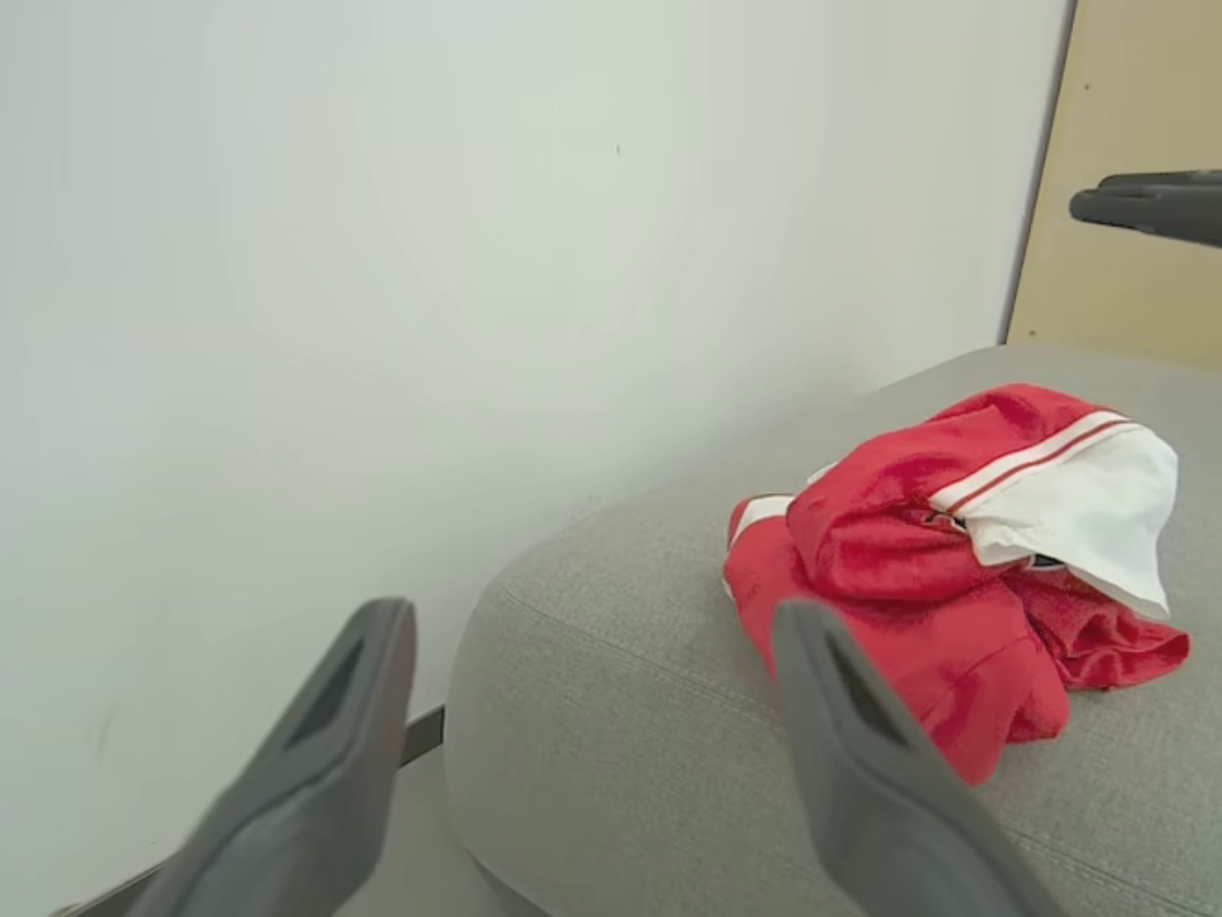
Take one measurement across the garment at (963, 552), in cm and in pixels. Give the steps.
Physical size ≈ 17.2 cm
Edge pixels: (904, 429), (1053, 736)
Size in the image = √((1053 - 904)² + (736 - 429)²) = 341 px
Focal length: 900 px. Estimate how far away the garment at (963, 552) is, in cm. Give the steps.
Distance = focal length · physical size / size in the image = 900 · 17.2 / 341 = 45.4 cm
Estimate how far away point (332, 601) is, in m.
0.861
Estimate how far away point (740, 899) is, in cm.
52.5
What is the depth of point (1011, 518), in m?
0.445
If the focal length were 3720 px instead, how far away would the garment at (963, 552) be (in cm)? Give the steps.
Distance = focal length · physical size / size in the image = 3720 · 17.2 / 341 = 187.6 cm
